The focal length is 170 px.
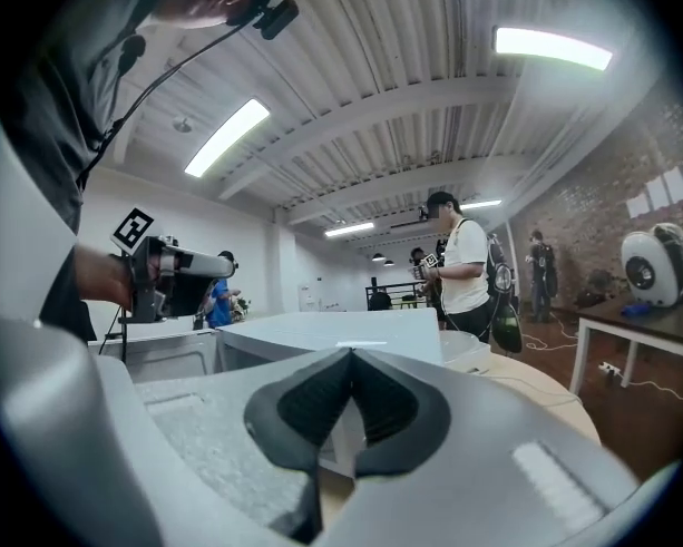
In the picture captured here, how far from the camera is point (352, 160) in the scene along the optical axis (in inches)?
89.88

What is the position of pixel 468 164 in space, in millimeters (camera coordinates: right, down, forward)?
(2078, -1801, 2030)

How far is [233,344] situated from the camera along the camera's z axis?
304 millimetres

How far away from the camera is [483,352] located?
1.357ft

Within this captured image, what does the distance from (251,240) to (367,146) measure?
8.455ft

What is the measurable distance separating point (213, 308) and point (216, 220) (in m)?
1.678

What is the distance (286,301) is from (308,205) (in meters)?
2.074

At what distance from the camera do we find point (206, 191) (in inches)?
83.88

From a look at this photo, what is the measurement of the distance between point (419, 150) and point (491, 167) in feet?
4.317

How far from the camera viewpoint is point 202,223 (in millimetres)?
2162

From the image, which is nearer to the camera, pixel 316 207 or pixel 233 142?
pixel 233 142

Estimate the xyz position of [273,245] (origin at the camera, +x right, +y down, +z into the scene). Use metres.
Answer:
(-1.448, -0.585, 3.426)

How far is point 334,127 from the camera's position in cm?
137.8

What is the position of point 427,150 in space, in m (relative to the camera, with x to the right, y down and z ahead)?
(1.275, -1.849, 1.997)

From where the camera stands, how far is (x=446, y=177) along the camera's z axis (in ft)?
7.288

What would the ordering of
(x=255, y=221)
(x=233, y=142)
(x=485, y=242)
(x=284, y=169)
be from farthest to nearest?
(x=255, y=221), (x=284, y=169), (x=233, y=142), (x=485, y=242)

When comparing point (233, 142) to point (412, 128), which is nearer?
point (233, 142)

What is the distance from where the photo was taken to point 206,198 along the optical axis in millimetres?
2151

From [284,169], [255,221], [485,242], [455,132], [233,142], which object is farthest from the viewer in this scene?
[255,221]

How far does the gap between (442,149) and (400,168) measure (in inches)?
29.97

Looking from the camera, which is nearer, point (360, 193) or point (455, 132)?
point (455, 132)

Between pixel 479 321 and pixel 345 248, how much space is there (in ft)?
14.784

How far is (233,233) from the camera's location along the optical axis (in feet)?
8.739
